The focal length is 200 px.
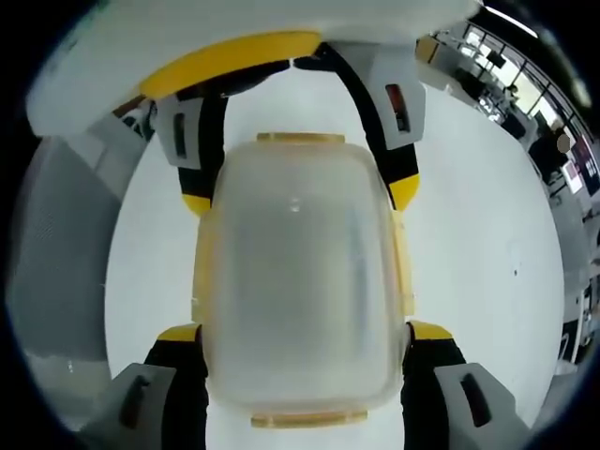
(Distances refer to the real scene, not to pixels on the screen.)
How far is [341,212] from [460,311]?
0.597ft

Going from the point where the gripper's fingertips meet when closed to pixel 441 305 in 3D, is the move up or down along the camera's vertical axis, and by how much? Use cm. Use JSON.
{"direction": "down", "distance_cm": 2.2}

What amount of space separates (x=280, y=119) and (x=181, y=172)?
174 mm

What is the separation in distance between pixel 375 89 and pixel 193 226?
186 mm

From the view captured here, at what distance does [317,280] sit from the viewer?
135mm

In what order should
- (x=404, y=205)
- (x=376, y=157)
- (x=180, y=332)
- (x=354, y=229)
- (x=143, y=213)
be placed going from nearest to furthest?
(x=180, y=332) < (x=376, y=157) < (x=404, y=205) < (x=354, y=229) < (x=143, y=213)

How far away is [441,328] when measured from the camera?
3.04 inches

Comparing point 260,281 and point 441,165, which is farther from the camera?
point 441,165

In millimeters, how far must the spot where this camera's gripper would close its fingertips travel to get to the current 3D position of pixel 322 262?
36

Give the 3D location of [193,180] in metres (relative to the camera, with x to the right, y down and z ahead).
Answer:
(-0.071, -0.033, 0.112)

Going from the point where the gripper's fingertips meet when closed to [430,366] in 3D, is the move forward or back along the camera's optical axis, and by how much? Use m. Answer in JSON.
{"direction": "back", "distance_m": 0.074}

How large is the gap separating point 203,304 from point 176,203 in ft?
0.438

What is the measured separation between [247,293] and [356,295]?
0.076 meters

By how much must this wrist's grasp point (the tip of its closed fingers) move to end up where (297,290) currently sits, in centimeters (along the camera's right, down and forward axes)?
(-1.5, -1.5, 0.5)

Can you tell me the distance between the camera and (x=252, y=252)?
14.0cm

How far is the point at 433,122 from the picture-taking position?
0.271m

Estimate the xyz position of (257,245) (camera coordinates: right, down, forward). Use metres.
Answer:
(-0.033, 0.010, 0.142)

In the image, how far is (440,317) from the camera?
157 mm

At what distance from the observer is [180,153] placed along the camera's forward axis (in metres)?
0.094

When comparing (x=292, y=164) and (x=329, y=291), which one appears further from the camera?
(x=292, y=164)

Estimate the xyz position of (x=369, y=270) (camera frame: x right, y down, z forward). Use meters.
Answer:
(0.048, 0.028, 0.136)

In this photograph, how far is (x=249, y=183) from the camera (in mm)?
153

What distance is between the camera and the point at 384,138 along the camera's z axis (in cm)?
8.5

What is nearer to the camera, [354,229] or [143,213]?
[354,229]

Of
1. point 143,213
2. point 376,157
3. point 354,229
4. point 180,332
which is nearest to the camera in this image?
point 180,332

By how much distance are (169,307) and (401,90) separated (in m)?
0.230

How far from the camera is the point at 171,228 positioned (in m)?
0.173
